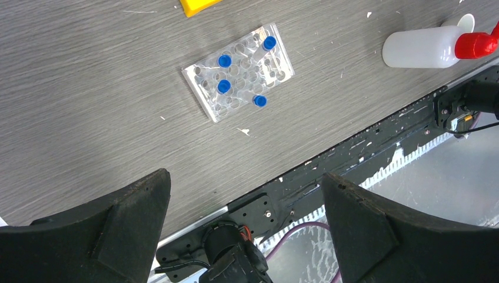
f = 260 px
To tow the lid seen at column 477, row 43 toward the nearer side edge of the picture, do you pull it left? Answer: No.
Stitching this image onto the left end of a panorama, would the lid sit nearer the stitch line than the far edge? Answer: Yes.
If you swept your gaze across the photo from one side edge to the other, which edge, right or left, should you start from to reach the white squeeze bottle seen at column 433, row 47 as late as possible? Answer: Left.
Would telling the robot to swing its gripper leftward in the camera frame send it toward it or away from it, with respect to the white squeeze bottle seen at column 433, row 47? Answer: Away from it.
